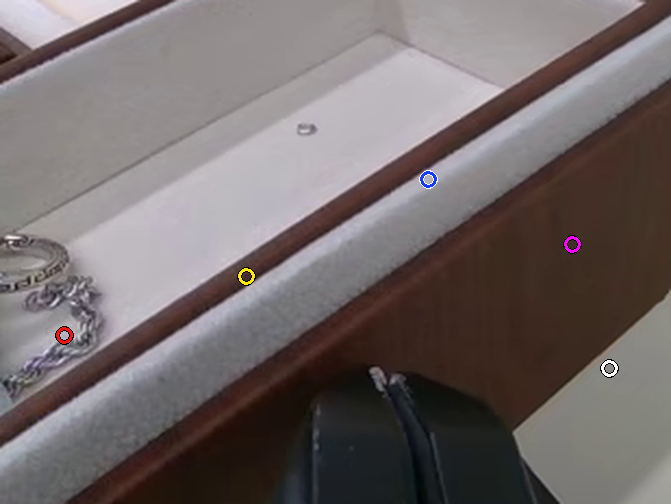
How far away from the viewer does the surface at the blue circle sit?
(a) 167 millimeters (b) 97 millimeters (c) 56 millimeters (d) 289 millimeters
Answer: b
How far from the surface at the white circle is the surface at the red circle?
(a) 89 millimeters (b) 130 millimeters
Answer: a
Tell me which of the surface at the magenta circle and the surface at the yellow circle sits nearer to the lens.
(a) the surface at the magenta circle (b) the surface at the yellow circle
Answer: b
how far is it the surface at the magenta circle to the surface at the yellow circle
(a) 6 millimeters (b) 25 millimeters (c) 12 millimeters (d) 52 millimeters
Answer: d
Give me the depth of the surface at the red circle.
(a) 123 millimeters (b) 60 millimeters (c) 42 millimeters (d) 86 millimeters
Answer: a
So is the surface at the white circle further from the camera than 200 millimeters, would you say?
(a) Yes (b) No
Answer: b
